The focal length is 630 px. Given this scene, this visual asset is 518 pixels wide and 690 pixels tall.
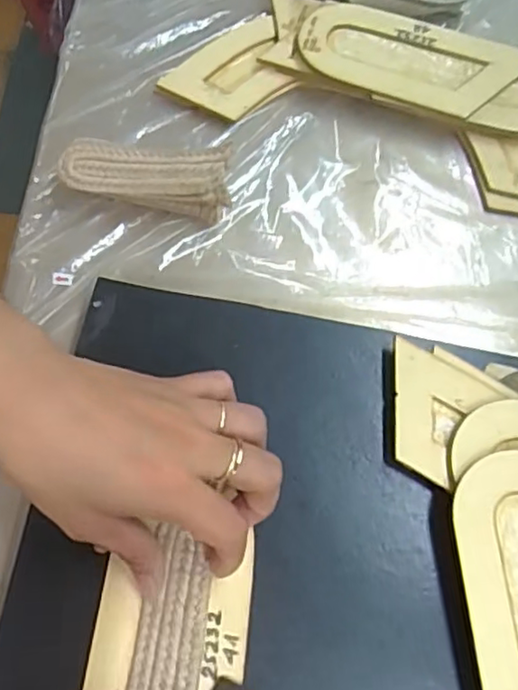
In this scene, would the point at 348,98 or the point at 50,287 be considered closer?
the point at 50,287

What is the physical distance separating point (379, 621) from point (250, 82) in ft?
1.108

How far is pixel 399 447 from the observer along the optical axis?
32.9cm

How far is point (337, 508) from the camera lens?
0.332m

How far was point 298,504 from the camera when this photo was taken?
0.330 m

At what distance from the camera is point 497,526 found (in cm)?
31.9

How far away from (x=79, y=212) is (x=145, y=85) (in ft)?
0.352

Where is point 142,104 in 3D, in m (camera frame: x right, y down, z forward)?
(-0.082, -0.169, 0.425)

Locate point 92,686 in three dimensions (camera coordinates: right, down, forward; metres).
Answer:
(-0.076, 0.153, 0.295)

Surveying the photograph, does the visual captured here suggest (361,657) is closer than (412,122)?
Yes

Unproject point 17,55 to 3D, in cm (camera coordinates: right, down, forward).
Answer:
(-50.0, -60.0, 123.4)

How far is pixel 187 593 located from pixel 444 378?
170 mm

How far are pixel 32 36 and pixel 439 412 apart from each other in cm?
126.5

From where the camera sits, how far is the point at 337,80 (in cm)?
42.3

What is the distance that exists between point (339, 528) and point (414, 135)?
0.852 ft

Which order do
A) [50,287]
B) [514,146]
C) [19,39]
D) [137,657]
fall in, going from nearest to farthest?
1. [137,657]
2. [50,287]
3. [514,146]
4. [19,39]

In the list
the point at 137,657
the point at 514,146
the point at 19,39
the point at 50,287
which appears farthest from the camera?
the point at 19,39

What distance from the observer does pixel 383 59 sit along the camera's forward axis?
0.423 metres

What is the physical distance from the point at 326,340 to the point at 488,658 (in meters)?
0.167

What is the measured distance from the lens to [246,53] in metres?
0.432

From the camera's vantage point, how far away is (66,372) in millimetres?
268

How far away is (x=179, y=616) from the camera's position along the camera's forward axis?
306 millimetres

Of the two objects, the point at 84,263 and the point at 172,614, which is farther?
the point at 84,263
